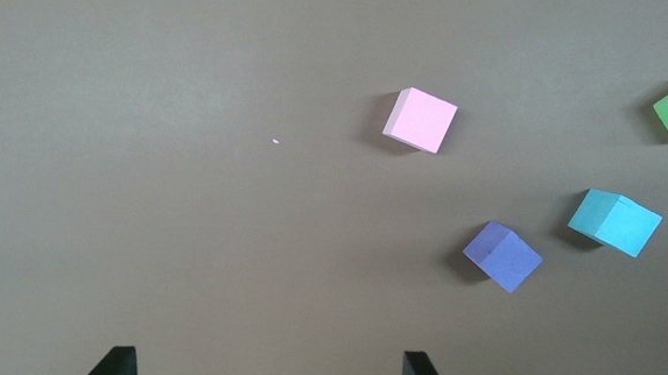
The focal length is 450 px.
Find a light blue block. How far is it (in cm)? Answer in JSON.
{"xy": [616, 221], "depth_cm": 55.3}
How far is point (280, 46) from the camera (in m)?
0.583
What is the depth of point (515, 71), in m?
0.583
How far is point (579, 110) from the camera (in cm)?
58.9
